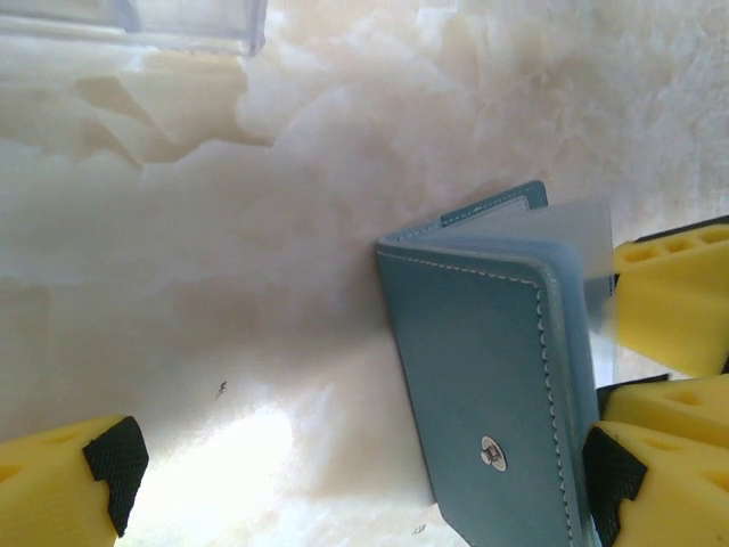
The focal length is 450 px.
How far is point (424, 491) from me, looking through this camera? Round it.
approx. 16 centimetres
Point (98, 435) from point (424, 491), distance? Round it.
approx. 12 centimetres
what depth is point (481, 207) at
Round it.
approx. 17 centimetres
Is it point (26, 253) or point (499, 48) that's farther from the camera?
point (499, 48)
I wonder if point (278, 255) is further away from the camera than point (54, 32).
yep
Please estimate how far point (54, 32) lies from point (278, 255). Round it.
approx. 7 centimetres
